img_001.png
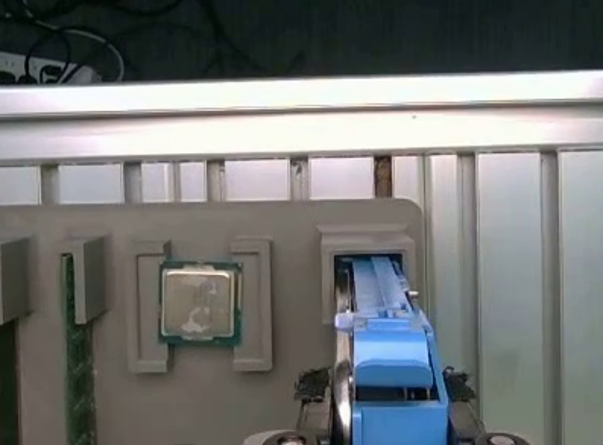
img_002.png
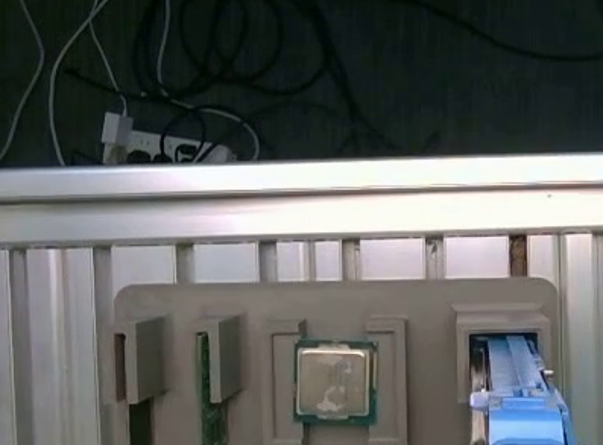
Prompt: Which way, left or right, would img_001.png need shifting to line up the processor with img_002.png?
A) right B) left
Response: A) right

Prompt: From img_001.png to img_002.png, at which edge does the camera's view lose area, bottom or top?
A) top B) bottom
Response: B) bottom

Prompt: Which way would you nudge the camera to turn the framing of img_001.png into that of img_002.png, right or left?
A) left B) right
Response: A) left

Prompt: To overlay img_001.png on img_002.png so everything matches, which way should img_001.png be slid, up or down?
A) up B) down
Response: B) down

